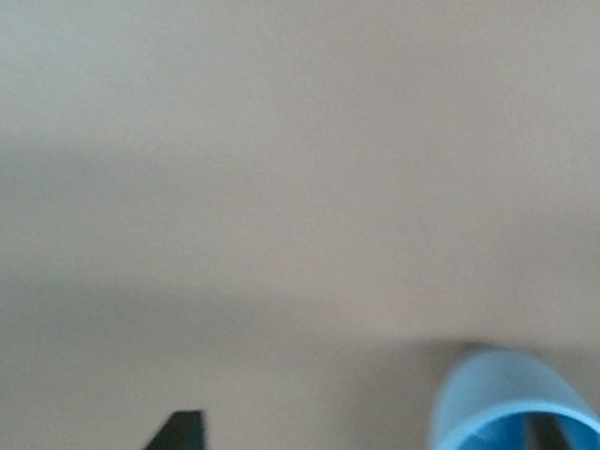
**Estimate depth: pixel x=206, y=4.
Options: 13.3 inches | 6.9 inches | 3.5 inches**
13.3 inches

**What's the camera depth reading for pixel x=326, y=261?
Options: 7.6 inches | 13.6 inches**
13.6 inches

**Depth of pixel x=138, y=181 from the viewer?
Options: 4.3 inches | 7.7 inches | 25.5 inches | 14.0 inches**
14.0 inches

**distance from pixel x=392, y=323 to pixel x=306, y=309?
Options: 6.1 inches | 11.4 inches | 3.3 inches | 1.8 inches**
1.8 inches

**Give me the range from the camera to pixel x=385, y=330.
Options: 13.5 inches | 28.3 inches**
13.5 inches

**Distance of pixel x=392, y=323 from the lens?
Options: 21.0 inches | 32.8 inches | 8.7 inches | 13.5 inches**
13.5 inches

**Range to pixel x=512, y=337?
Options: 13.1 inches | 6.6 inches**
13.1 inches

